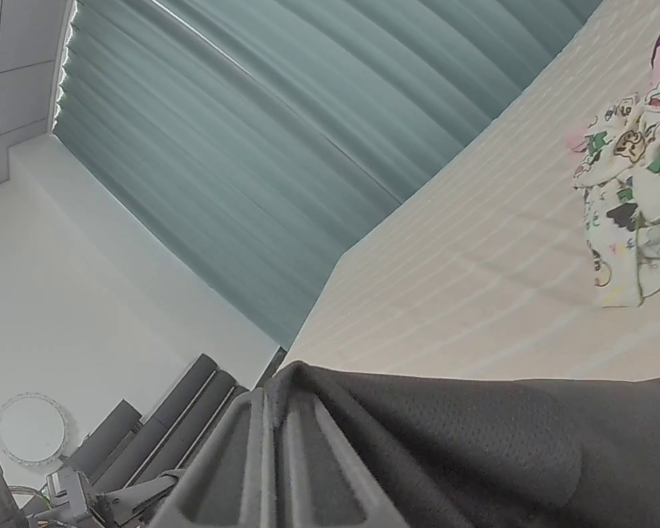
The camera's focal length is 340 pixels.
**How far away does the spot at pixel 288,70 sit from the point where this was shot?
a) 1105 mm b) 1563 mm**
b

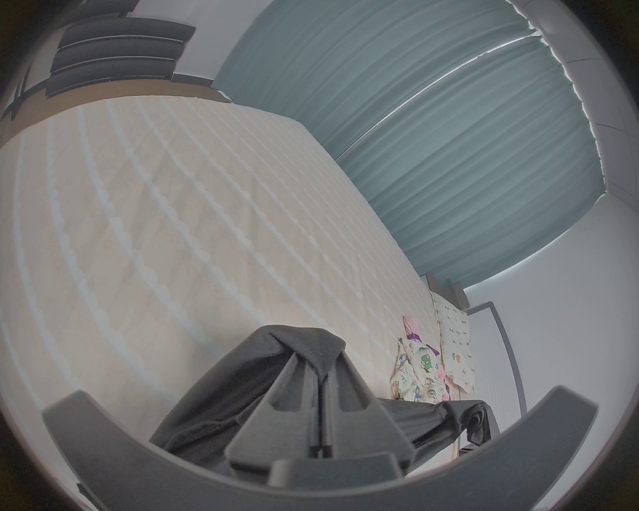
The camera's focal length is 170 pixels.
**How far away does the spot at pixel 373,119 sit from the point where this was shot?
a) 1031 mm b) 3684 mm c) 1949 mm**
a

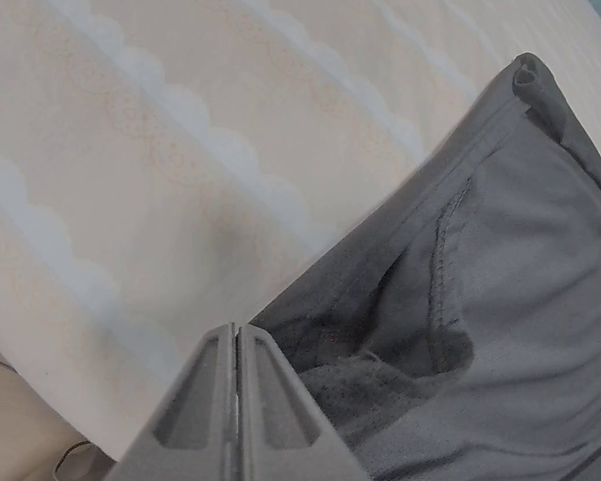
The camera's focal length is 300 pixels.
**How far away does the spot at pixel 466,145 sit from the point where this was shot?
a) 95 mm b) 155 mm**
b

